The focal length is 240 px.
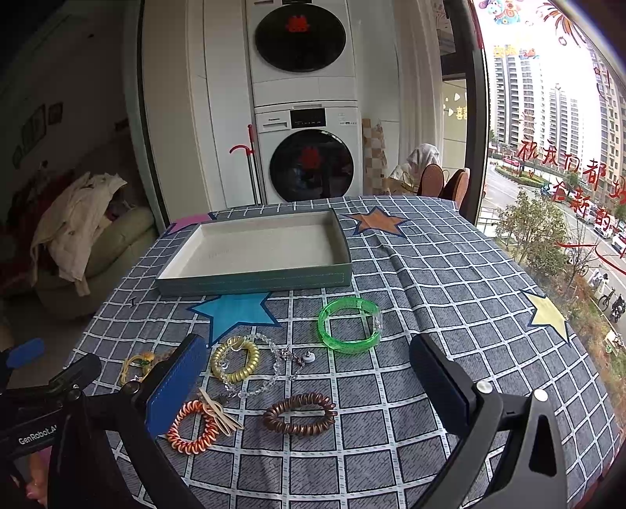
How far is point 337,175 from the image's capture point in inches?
53.20

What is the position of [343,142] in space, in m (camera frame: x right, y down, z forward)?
(0.213, -0.720, 1.249)

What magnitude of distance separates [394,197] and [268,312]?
48.3 cm

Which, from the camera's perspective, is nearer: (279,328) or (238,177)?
(279,328)

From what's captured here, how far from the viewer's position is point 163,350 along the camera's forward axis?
243 millimetres

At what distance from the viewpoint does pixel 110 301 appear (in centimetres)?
32.8

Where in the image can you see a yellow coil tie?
(235, 360)

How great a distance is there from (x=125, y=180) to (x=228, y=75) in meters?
0.834

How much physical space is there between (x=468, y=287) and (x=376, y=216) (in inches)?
10.82

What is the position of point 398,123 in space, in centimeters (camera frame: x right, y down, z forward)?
(61.6, -96.6, 131.8)

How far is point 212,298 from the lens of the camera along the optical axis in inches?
12.75

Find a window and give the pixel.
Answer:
(548, 156)

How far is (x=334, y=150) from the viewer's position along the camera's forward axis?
4.170 ft

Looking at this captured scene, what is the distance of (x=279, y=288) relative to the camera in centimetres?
32.0

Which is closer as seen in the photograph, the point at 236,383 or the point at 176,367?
the point at 176,367

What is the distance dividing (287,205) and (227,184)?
952mm

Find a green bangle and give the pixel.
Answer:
[349,325]

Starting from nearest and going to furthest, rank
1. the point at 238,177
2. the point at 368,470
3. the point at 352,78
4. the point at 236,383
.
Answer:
the point at 368,470 → the point at 236,383 → the point at 352,78 → the point at 238,177

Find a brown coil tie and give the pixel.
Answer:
(300, 414)

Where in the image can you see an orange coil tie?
(192, 426)

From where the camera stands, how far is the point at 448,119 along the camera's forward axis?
107.9 centimetres

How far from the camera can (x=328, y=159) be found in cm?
129.6

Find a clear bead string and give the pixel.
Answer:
(270, 376)
